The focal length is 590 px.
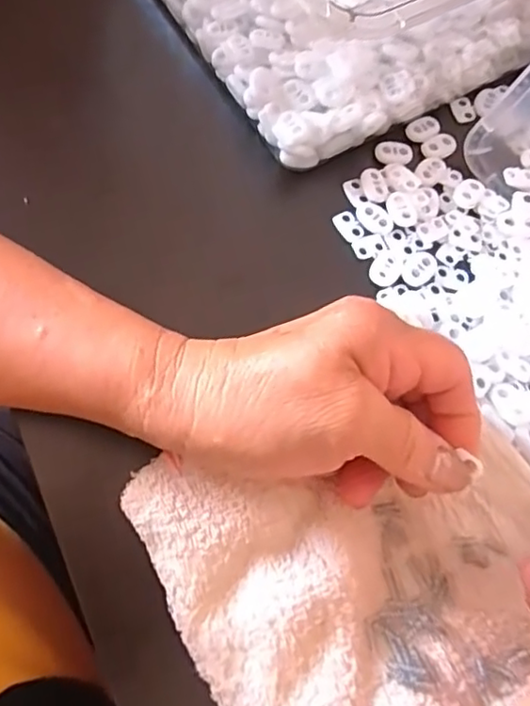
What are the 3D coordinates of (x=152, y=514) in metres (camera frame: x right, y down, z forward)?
(-0.050, 0.065, 0.267)

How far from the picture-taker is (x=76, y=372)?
0.230 m

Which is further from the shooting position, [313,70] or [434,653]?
[313,70]

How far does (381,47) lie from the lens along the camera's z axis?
33.7 centimetres

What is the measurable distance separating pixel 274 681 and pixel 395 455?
0.099 m

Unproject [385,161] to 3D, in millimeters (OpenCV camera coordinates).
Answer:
(73, -120, 357)

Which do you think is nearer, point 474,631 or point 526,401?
point 474,631

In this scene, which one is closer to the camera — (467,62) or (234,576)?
(234,576)

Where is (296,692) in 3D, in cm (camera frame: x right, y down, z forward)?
(0.8, 12.3, 26.1)

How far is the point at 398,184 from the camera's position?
1.139 feet

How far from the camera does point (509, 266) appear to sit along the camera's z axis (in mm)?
346

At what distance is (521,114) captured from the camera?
369mm

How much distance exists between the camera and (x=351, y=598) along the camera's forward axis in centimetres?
27.0

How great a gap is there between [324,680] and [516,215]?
0.822ft

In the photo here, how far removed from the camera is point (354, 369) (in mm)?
223

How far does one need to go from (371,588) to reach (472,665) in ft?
0.148

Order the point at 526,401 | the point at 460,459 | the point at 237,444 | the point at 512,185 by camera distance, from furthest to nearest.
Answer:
the point at 512,185, the point at 526,401, the point at 460,459, the point at 237,444

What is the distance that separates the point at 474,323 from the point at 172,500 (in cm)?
18.2

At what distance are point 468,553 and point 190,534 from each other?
0.398ft

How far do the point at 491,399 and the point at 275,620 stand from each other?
14.6cm

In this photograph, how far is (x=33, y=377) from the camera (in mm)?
235

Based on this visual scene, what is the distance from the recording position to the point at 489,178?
1.176ft

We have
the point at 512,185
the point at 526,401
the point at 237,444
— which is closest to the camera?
the point at 237,444
